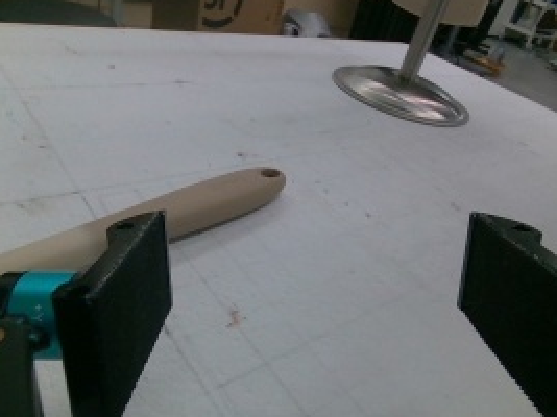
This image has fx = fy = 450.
What's the distance to the surface at (341, 288) from the camera position?
A. 21.1 centimeters B. 41.6 centimeters
=> A
What's the distance to the surface at (428, 280) from the camera position?
A. 6.1 centimeters B. 45.5 centimeters C. 11.9 centimeters D. 23.3 centimeters
=> D
What's the distance to the surface at (144, 86) from the camera position?
A. 162.3 centimeters B. 35.2 centimeters C. 75.5 centimeters
=> B
What's the distance to the skimmer spoon located at (186, 209) from the camera position?
A. 9.8 centimeters B. 2.2 centimeters C. 20.6 centimeters D. 4.6 centimeters
=> C
What's the distance to the surface at (543, 336) from the camera position?
A. 7.8 centimeters B. 4.5 centimeters
=> A
What's the distance to the surface at (543, 301) from the camera position?
A. 7.8 centimeters B. 16.4 centimeters
=> A
The surface at (265, 99): more than 17 centimeters from the lens or not?
A. No B. Yes
=> B
Depth reading at the surface at (364, 382)?
A. 16.9 centimeters B. 4.4 centimeters C. 8.7 centimeters
=> A
